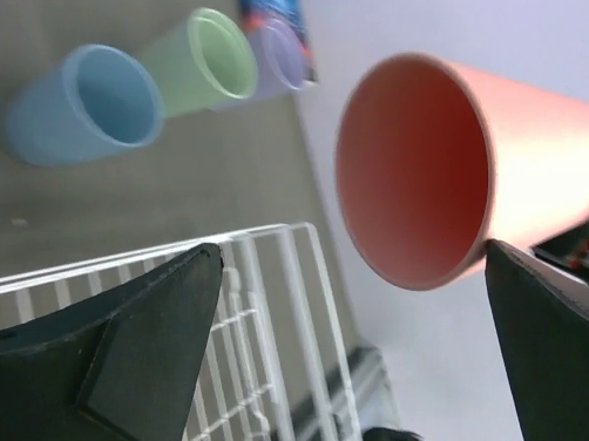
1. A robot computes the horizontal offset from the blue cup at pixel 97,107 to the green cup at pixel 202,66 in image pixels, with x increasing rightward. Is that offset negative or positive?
positive
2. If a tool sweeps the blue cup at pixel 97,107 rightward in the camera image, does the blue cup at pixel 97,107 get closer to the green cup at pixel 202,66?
yes
